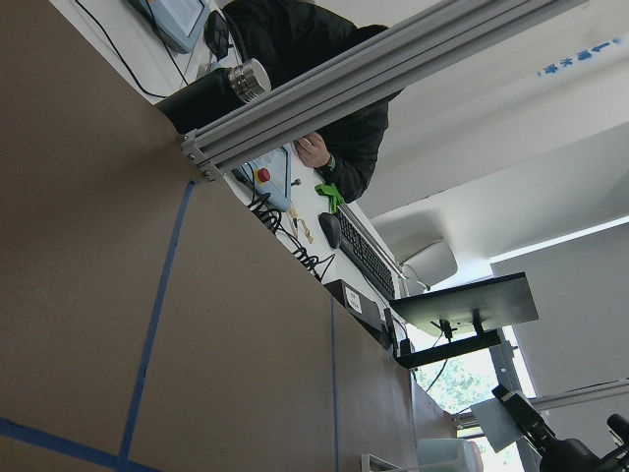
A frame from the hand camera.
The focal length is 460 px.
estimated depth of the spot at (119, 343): 42cm
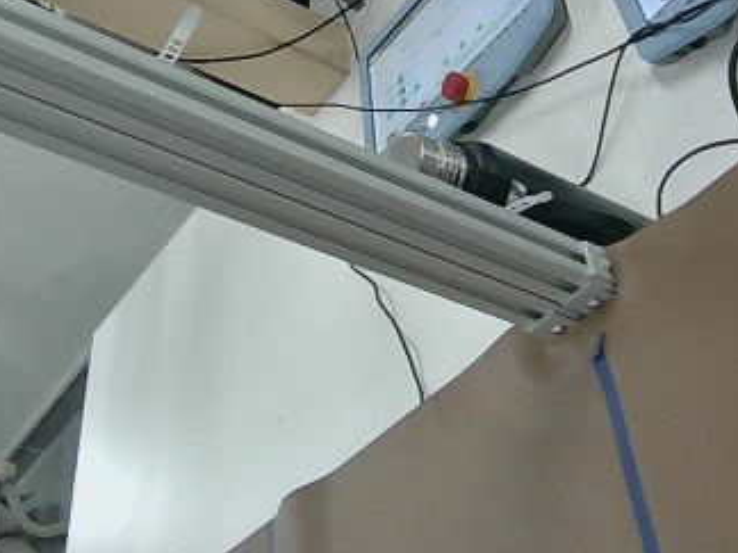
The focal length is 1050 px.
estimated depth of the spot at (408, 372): 102cm
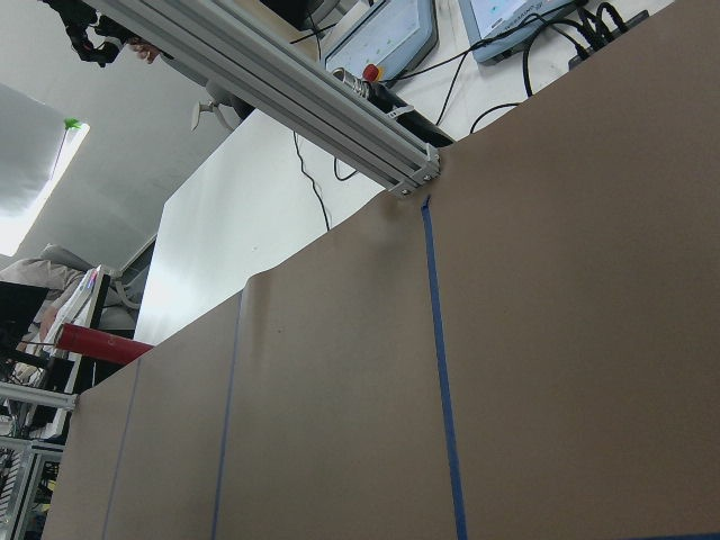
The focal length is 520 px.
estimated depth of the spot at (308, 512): 56cm
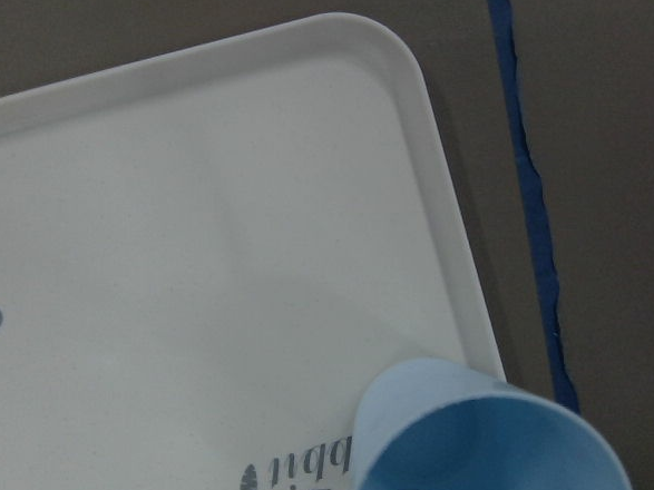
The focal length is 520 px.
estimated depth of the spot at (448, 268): 22cm
